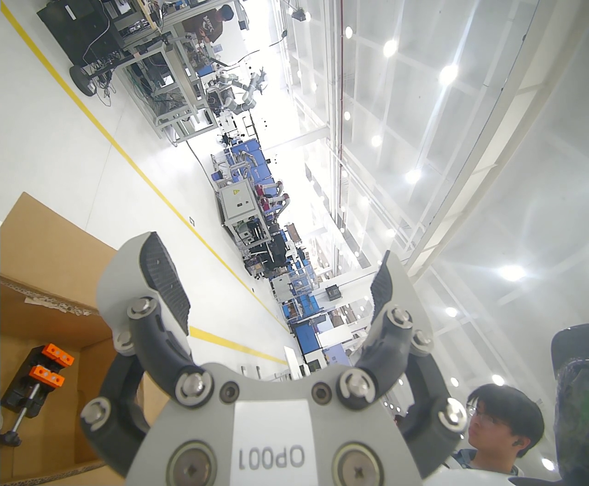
Please report how much more distance separates the camera from pixel 300,224 than from pixel 432,72. Give it in m. Format: JSON
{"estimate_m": 4.15}
Please estimate how far pixel 489,42 lies from pixel 424,279. Give it in m. Format: JSON
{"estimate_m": 7.38}
Report the depth value at pixel 435,141. Give it in m. Format: JSON
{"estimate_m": 5.73}
Tell me the distance between pixel 432,72 and pixel 202,196. Give it in m. Format: JSON
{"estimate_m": 6.05}
Give me the range from the camera to pixel 424,279. Give it in m. Format: JSON
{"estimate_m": 8.47}
Which is at a greater distance from the camera, pixel 489,42 or pixel 189,245? Format: JSON
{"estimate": "pixel 489,42"}
Quick one: depth of pixel 202,196 (m)? Format: JSON
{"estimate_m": 4.21}
